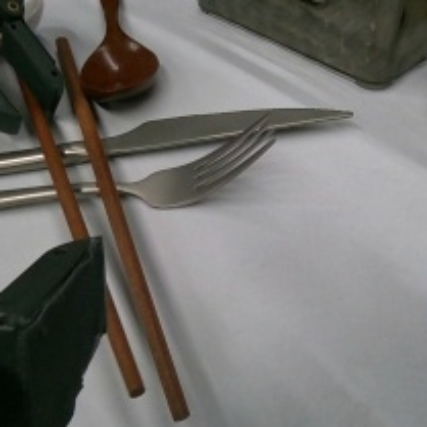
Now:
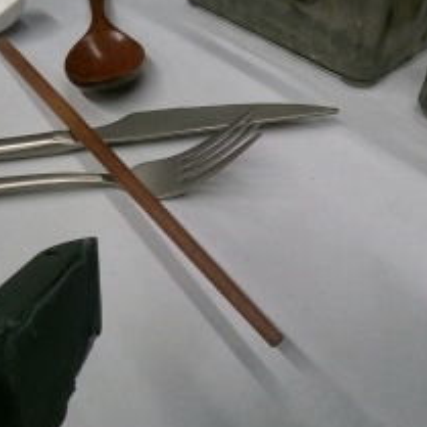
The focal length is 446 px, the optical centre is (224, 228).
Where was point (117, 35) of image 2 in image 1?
[131, 45]
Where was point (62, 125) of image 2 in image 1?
[78, 136]
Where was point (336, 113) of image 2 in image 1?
[350, 117]
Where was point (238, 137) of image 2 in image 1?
[252, 144]
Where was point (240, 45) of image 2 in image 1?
[252, 51]
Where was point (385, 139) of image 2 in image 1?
[400, 142]
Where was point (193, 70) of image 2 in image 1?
[206, 77]
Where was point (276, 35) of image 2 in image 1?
[289, 40]
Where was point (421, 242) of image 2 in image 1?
out of view
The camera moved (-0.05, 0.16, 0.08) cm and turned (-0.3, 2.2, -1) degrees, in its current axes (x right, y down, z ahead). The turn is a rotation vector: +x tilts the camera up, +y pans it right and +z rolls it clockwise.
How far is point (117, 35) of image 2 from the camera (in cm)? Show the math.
Same point in image 1: (131, 45)
Lens distortion: small
Without the rotation = (131, 45) rotated by (0.3, -2.2, 1) degrees = (116, 39)
Shift in y = 39 - 35 = 4 px, too small to triangulate
Depth ≈ 23.9 cm
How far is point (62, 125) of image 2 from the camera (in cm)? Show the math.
Same point in image 1: (78, 136)
Lens distortion: small
Without the rotation = (78, 136) rotated by (0.3, -2.2, 1) degrees = (60, 130)
Shift in y = 130 - 125 = 5 px, too small to triangulate
Depth ≈ 21.5 cm
